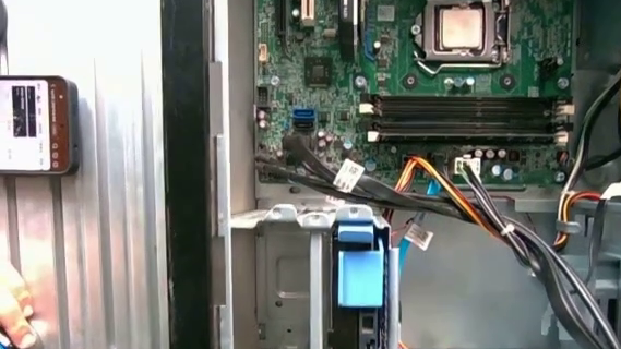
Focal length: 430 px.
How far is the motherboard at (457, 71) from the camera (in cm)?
33.4
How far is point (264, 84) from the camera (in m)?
0.330
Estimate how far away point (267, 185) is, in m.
0.350
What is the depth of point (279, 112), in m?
0.335
